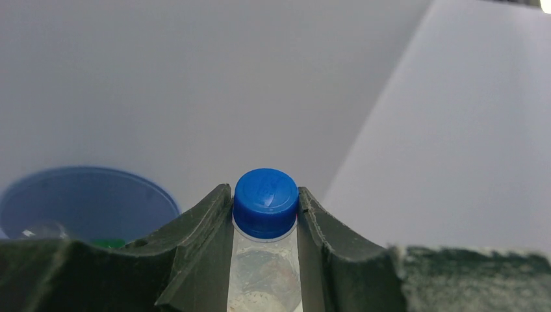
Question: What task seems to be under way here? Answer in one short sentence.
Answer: The gripper seems to be picking up or moving a clear bottle with a blue cap.

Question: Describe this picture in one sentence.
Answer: Two dark gripper fingers are on either side of a clear bottle with a blue cap, with a round blue container at the left and plain pale grey surfaces behind.

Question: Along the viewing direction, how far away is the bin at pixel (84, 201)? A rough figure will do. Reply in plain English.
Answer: About 503 mm from the camera.

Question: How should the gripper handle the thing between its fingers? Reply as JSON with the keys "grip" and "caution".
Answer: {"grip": "hold it by the sides, below the cap, and keep it upright", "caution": "squeeze gently, as the clear body may be thin plastic that could crush or slip"}

